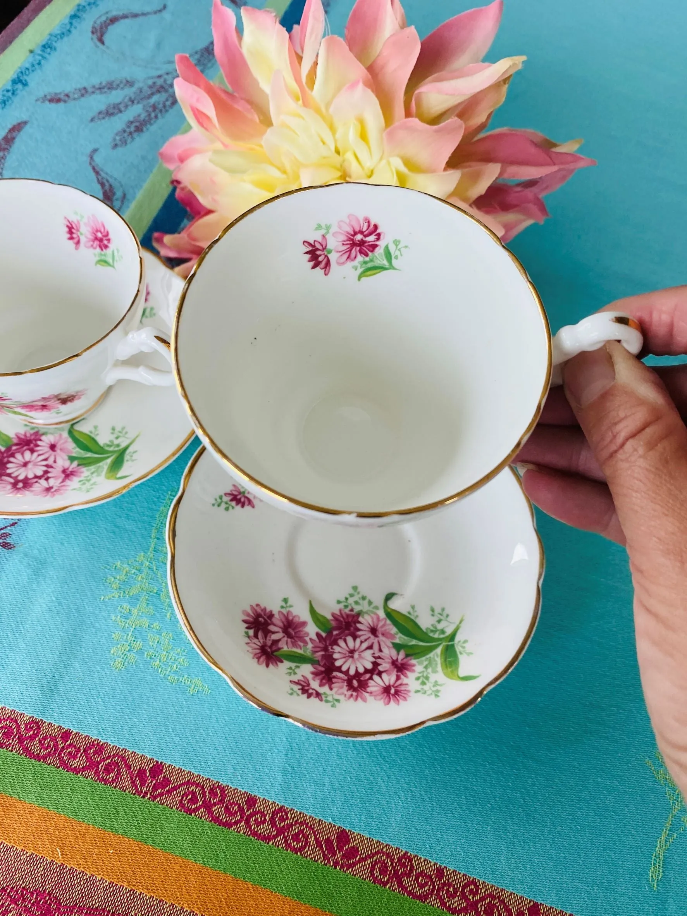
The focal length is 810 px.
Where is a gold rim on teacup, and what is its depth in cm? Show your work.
Pixel: (347, 511)
Endpoints: (174, 363), (545, 393)
Apparent span = sqrt((545 - 174)^2 + (393 - 363)^2) = 372 px
Actual span ≈ 10.4 cm
Depth = focal length * actual span / apparent span = 810 * 10.4 / 372 = 22.6 cm
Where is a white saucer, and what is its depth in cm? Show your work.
Pixel: (371, 574)
Endpoints: (170, 585), (536, 621)
Apparent span = sqrt((536 - 170)^2 + (621 - 585)^2) = 368 px
Actual span ≈ 13.3 cm
Depth = focal length * actual span / apparent span = 810 * 13.3 / 368 = 29.3 cm
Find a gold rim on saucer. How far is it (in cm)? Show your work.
Pixel: (304, 723)
Endpoints: (172, 596), (513, 668)
Apparent span = sqrt((513 - 172)^2 + (668 - 596)^2) = 349 px
Actual span ≈ 11.6 cm
Depth = focal length * actual span / apparent span = 810 * 11.6 / 349 = 26.9 cm
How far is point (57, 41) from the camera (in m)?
0.40
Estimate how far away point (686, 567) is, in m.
0.24
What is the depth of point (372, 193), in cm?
27.1
